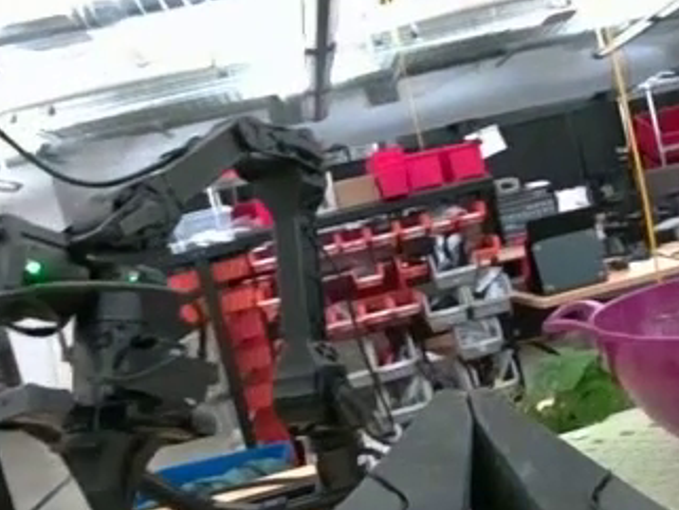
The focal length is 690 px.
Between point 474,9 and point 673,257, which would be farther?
point 474,9

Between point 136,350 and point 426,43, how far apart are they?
4.58 meters

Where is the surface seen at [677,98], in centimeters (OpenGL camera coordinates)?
(238.6, 110.2, -470.9)

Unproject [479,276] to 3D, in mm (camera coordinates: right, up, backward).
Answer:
(484, -75, -2331)

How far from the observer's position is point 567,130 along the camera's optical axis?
4722mm

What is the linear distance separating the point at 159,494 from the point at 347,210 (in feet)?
5.60

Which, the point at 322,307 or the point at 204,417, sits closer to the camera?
the point at 204,417

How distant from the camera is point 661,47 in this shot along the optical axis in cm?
472.7

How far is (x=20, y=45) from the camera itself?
165.91 inches

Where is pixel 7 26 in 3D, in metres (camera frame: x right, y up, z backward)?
(-1.860, 1.279, -4.091)

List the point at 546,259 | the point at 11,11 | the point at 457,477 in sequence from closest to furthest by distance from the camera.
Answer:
the point at 457,477 < the point at 546,259 < the point at 11,11

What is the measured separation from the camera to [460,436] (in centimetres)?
8.4

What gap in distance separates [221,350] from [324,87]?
258.4 cm

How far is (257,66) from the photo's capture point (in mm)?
4784

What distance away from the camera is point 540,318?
234.8 centimetres

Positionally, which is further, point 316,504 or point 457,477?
point 316,504

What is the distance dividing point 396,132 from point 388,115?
5.17 inches

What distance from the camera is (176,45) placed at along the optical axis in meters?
4.46

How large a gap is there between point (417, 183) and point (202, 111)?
281.8 centimetres

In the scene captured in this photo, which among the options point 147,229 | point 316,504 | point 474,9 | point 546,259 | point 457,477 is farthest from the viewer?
point 474,9

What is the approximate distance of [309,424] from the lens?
734 mm

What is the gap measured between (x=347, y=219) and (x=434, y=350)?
552 millimetres

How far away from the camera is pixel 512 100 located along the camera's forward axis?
4.81 m
